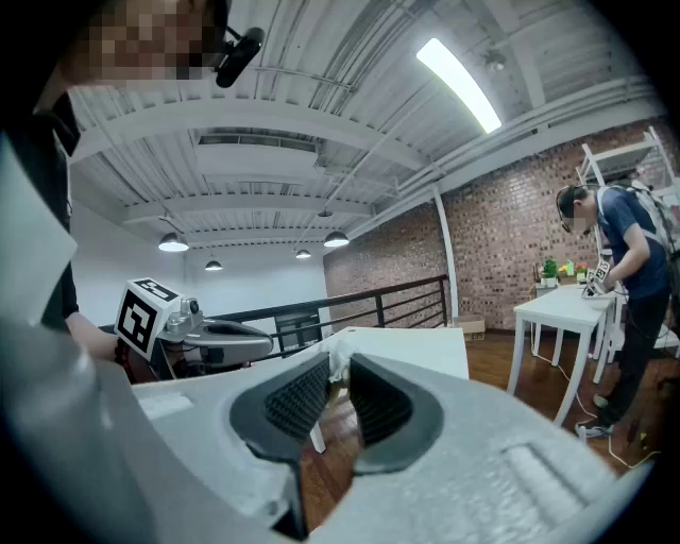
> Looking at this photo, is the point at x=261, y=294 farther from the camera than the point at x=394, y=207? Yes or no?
Yes.
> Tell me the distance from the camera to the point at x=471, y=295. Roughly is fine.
7 feet.
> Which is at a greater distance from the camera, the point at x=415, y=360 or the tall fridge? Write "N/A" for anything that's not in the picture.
N/A
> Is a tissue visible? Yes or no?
Yes.
